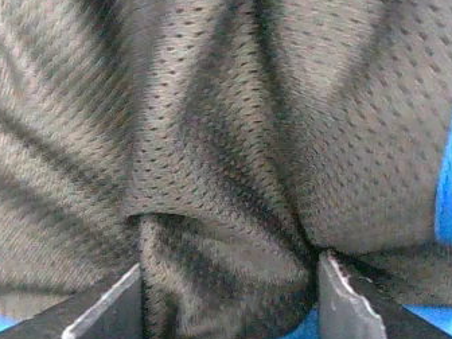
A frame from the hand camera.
How much approach distance remains between the fingertips and the jacket at (236,76)? In millimetres, please. A rough figure will do. Tell me briefly.
Around 23 mm to go.
